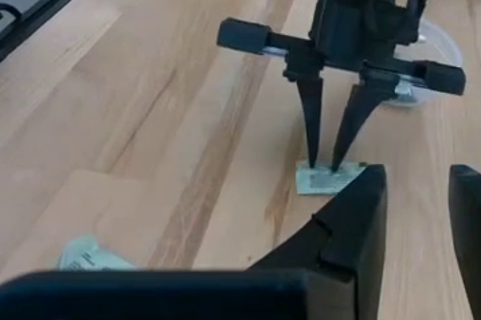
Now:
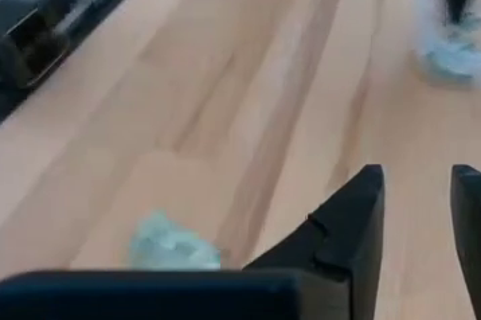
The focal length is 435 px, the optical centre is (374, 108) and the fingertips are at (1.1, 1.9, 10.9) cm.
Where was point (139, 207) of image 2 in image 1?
[66, 228]
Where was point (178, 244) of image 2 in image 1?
[107, 265]
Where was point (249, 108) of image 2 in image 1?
[189, 126]
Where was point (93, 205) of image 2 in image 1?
[15, 225]
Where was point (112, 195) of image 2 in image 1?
[36, 215]
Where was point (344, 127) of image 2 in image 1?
[286, 145]
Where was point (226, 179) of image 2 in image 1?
[162, 198]
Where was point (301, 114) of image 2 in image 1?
[243, 133]
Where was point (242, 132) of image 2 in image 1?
[181, 149]
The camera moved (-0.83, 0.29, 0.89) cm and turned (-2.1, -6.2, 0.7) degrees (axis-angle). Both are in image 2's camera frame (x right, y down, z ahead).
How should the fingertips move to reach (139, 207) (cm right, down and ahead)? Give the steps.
In image 1: (66, 228)
Lens distortion: small
With the camera's turn undone = (66, 228) rotated by (2.1, 6.2, -0.7) degrees = (135, 207)
Disparity in x = 135 - 139 = -4 px, too small to triangulate
Depth ≈ 26.7 cm
Right of the camera ≈ -14.6 cm
Down from the camera ≈ 6.2 cm
Offset = (right, down, depth) - fingertips = (-14.6, 6.2, 26.7) - (1.1, 1.9, 10.9) = (-15.7, 4.3, 15.8) cm
Between the fingers? no
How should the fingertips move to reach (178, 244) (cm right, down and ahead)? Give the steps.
In image 1: (107, 265)
Lens distortion: small
With the camera's turn undone = (107, 265) rotated by (2.1, 6.2, -0.7) degrees = (172, 242)
Disparity in x = 172 - 178 = -6 px, too small to triangulate
Depth ≈ 25.5 cm
Right of the camera ≈ -11.6 cm
Down from the camera ≈ 8.1 cm
Offset = (right, down, depth) - fingertips = (-11.6, 8.1, 25.5) - (1.1, 1.9, 10.9) = (-12.7, 6.2, 14.6) cm
Between the fingers? no
